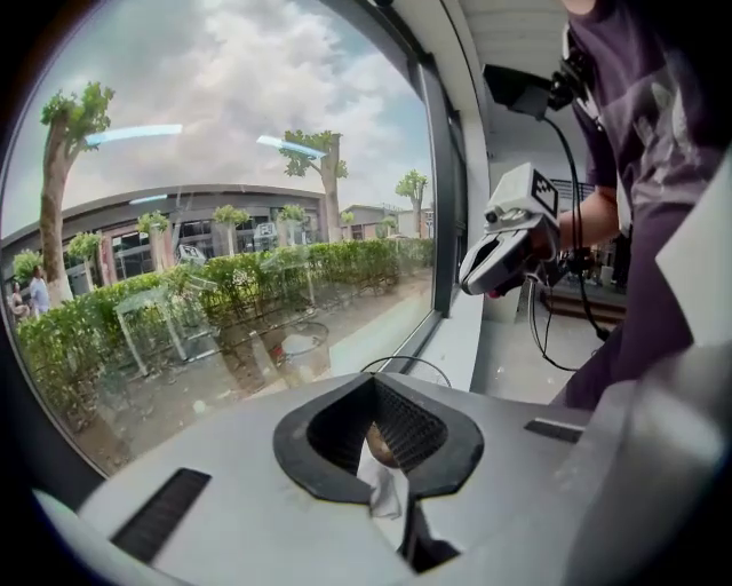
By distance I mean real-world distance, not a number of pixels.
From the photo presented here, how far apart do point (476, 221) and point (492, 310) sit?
3.317ft

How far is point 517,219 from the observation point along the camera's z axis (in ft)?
0.50

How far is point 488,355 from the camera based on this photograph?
4.361 ft

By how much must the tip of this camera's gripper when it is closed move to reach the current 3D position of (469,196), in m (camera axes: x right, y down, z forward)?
(1.062, -1.057, 1.419)

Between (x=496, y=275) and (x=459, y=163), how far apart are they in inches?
71.93

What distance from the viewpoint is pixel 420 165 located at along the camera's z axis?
82.3 centimetres

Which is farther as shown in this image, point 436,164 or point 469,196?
point 469,196

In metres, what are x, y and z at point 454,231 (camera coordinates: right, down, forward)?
(0.551, -0.380, 0.997)

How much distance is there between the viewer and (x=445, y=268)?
108.1 centimetres

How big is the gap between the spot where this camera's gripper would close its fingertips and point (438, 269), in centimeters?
110.9

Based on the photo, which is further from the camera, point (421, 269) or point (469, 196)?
point (469, 196)

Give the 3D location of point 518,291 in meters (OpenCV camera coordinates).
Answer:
(1.631, -0.001, 1.518)

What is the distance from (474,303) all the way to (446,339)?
0.67m

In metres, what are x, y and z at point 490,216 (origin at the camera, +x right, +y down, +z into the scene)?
(0.164, -0.100, 0.193)

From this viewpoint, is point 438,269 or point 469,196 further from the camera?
point 469,196

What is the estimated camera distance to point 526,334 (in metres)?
1.46

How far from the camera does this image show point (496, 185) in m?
1.35

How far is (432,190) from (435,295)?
0.70m

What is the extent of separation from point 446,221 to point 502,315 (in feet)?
4.72

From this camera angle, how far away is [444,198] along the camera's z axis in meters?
0.95

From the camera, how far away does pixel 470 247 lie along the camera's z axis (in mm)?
1679

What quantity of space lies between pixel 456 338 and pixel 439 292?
1.106ft

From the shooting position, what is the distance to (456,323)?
1104 millimetres
